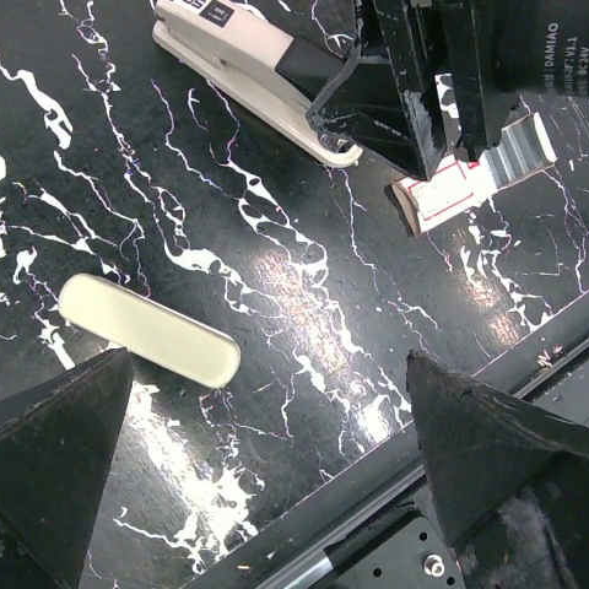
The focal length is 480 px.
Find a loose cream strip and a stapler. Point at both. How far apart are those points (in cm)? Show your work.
Loose cream strip: pixel (150, 347), depth ≈ 25.6 cm
Stapler: pixel (246, 55), depth ≈ 26.3 cm
Gap across the image ≈ 16.8 cm
Depth gap = 26.3 - 25.6 = 0.7 cm
Distance = √(gap across the image² + depth gap²) = √(16.8² + 0.7²) = 16.8 cm
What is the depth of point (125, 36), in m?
0.299
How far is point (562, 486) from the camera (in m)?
0.069
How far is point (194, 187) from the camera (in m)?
0.308
